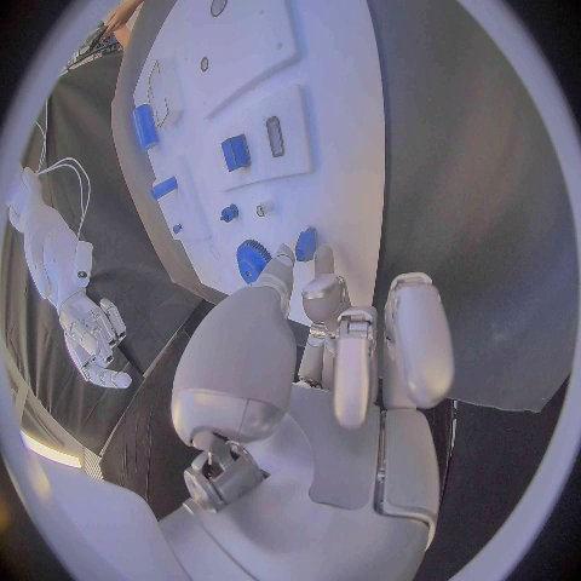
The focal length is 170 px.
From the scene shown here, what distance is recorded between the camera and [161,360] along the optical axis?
3.116 feet

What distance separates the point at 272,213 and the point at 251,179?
3.5 centimetres

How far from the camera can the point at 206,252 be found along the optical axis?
0.28 meters

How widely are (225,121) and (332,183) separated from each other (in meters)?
0.11

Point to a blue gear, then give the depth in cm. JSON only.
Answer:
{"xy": [252, 259], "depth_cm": 19.0}

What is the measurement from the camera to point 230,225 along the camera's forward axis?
202mm

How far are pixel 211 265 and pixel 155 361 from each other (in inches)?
46.54

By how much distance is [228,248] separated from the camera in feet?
0.77

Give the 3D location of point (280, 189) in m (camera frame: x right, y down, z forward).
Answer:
(-0.012, -0.075, 0.137)

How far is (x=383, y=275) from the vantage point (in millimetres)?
139

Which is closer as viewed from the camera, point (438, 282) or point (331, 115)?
point (331, 115)

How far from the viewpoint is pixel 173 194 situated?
207mm

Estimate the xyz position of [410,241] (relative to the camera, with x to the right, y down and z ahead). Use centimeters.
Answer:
(9.4, -3.4, 11.0)

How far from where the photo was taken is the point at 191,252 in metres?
0.32

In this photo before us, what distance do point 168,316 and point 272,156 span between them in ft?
4.61

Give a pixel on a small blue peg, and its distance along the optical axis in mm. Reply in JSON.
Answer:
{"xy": [306, 242], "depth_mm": 136}

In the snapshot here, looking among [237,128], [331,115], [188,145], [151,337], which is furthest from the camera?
[151,337]

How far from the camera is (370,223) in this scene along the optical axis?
0.12m
